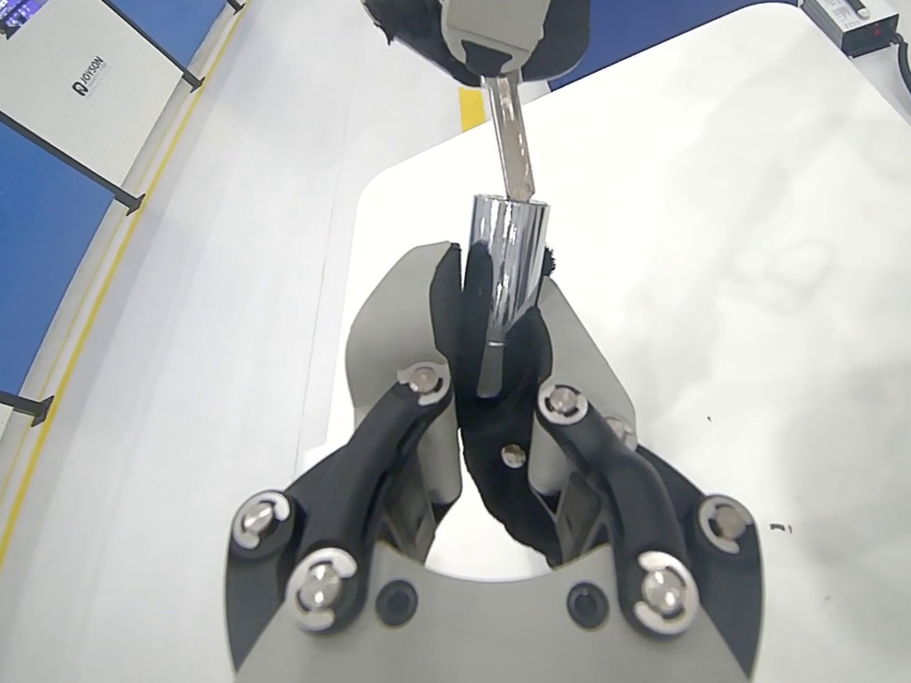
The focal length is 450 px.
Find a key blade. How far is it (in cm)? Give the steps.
Position in the image: (514, 147)
Endpoints: (501, 79), (520, 202)
Span in pixels = √((520 − 501)² + (202 − 79)²) = 124 px
True span ≈ 3.0 cm
Distance from the camera = focal length × true span / span in pixels = 450 × 3.0 / 124 = 10.9 cm
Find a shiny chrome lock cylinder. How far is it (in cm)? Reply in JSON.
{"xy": [507, 254], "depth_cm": 10.8}
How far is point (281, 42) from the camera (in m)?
3.24
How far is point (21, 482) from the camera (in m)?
1.95
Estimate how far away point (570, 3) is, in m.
0.12
